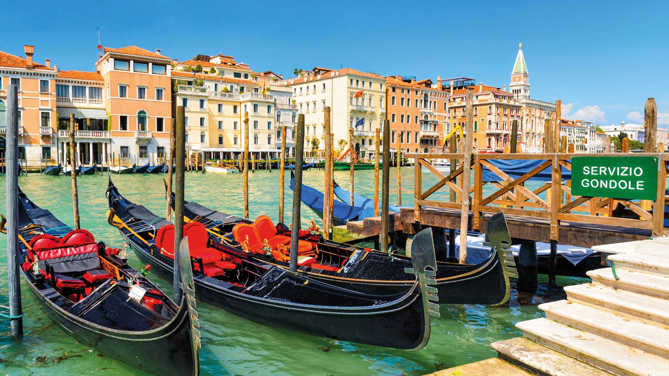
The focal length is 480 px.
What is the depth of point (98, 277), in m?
5.223
